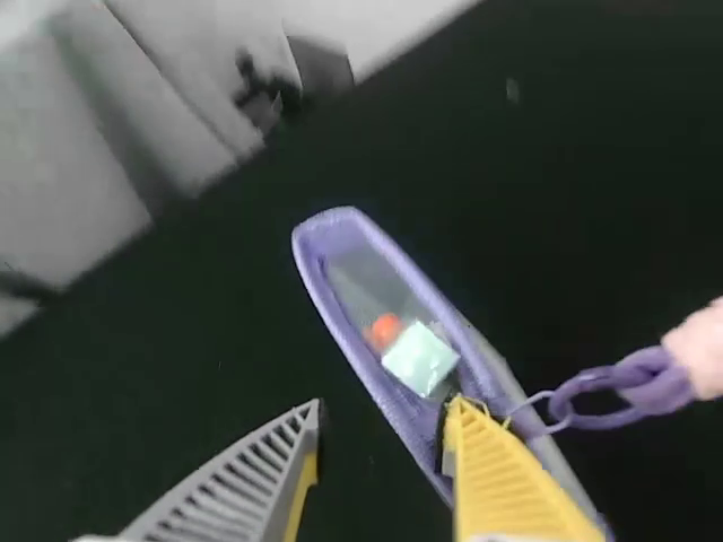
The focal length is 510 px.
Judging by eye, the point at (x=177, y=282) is 0.474 m from the camera.
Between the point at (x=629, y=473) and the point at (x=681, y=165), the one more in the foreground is the point at (x=629, y=473).
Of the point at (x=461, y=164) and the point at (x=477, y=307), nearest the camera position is the point at (x=477, y=307).
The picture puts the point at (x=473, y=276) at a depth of 0.389 m.
